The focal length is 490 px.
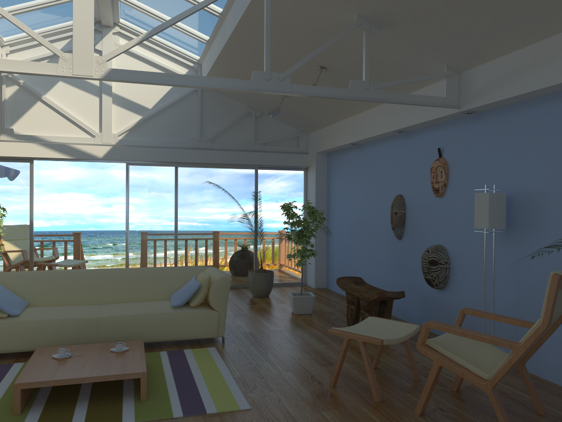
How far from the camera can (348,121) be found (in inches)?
264

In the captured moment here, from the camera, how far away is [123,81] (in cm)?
355

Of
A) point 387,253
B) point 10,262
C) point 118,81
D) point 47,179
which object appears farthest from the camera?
point 47,179

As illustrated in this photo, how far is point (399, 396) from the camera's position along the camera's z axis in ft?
11.1

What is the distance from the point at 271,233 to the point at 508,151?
4.57 m

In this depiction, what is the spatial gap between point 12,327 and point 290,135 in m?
5.18

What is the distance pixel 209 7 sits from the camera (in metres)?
5.70

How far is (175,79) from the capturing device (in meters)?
3.68

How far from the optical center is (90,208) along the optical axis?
13.4 meters

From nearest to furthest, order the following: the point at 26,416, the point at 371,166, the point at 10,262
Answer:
the point at 26,416
the point at 371,166
the point at 10,262

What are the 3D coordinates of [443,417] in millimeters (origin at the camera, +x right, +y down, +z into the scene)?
(1022, 1302, 3066)

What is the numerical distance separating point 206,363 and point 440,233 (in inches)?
106

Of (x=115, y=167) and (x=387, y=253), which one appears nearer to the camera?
(x=387, y=253)

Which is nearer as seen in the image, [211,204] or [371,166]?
[371,166]

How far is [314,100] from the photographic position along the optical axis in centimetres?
655

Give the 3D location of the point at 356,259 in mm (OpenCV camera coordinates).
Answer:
(1071, 681, 6904)

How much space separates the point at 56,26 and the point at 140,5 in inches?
57.1

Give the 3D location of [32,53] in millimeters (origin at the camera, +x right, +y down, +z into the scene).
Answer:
(-3576, -2259, 6992)

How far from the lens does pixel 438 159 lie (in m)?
5.03

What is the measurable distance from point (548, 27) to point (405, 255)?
2.94 meters

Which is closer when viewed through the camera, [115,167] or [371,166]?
[371,166]

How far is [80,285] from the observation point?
489 cm

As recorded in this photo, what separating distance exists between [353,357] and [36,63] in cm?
341
